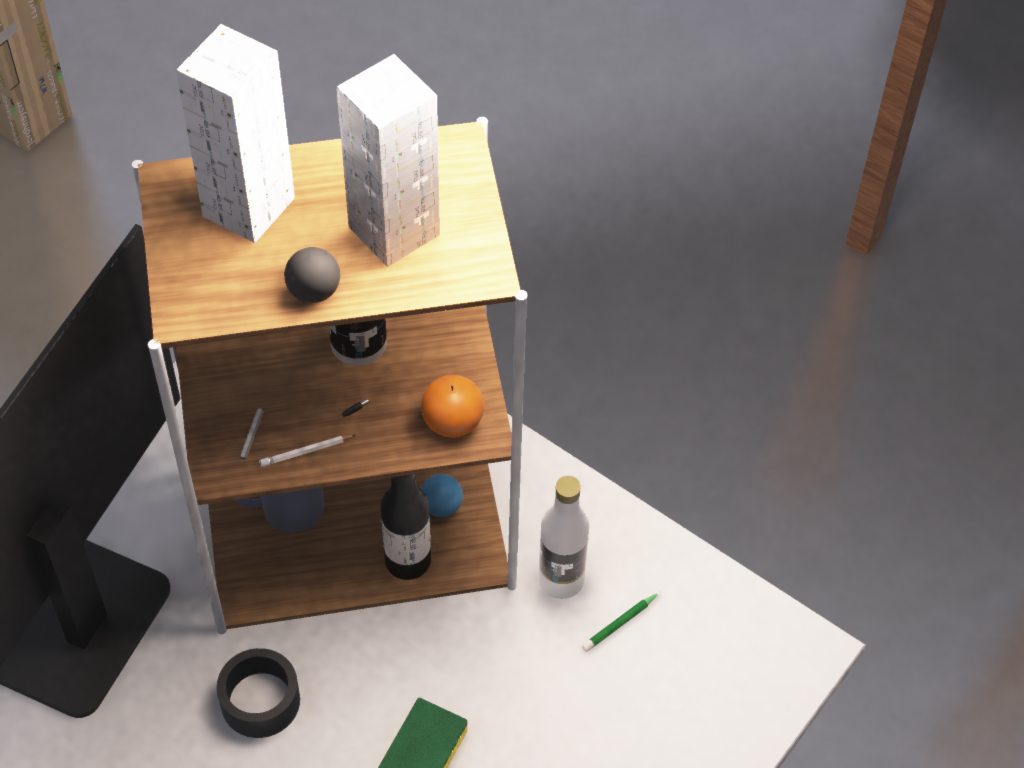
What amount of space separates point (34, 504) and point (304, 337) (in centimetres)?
37.3

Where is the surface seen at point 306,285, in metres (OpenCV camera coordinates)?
(-0.205, -0.098, 1.951)

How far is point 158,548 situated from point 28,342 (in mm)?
1299

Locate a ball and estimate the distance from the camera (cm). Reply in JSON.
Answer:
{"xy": [312, 275], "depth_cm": 194.8}

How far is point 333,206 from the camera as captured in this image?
2063 mm

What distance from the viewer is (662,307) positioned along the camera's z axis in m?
3.794

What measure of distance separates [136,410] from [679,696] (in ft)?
2.499

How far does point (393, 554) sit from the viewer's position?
2.469m

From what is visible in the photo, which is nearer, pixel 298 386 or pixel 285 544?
pixel 298 386

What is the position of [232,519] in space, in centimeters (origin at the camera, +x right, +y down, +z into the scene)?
(-36.7, 17.8, 256.2)

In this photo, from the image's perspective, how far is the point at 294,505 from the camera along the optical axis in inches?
98.26

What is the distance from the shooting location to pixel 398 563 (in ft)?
8.145

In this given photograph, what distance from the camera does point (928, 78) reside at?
4142 millimetres

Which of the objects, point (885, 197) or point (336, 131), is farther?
point (336, 131)

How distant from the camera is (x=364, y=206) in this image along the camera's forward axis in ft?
6.488

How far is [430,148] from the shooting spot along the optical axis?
6.300 feet

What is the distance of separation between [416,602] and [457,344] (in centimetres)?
37.1

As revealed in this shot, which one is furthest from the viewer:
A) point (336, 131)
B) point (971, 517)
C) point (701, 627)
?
point (336, 131)
